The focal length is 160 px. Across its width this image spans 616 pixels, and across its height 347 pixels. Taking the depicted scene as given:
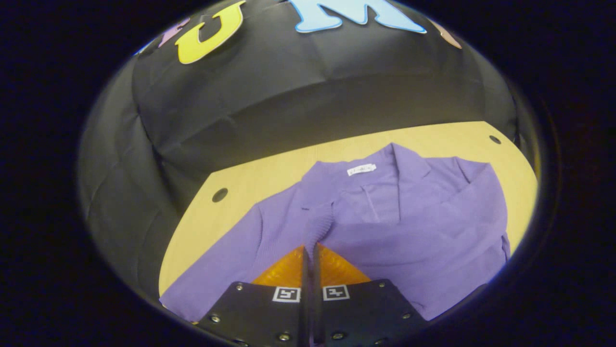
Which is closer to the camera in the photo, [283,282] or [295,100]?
[283,282]

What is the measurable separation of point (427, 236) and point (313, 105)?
35.7cm

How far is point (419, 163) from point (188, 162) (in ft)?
2.459

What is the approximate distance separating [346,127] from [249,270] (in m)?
0.383

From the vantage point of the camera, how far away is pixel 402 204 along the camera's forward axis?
6.86 inches

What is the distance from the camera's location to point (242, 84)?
29.4 cm

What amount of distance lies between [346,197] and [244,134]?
34.0cm

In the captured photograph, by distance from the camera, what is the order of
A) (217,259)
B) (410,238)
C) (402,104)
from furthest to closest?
(402,104), (217,259), (410,238)

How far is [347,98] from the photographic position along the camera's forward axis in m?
0.304

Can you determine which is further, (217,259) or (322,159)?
(322,159)

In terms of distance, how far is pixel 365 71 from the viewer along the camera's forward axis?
248 millimetres

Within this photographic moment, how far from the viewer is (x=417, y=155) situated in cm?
21.5

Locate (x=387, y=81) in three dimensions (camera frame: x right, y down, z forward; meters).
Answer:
(0.184, -0.254, 0.257)

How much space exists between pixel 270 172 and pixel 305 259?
0.271 metres

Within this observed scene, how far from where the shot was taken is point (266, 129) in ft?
1.240

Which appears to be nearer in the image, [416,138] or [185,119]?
[416,138]

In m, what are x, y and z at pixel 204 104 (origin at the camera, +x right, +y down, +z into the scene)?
(-0.310, -0.246, 0.329)

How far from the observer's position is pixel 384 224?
0.531 ft

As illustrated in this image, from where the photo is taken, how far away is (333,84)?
11.17 inches

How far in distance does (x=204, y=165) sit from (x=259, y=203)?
0.413 metres

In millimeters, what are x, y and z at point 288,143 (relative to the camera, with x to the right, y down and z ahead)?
(-55, -103, 404)

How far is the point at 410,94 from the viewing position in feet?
0.878

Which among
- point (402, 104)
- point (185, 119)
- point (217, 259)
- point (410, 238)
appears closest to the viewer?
point (410, 238)
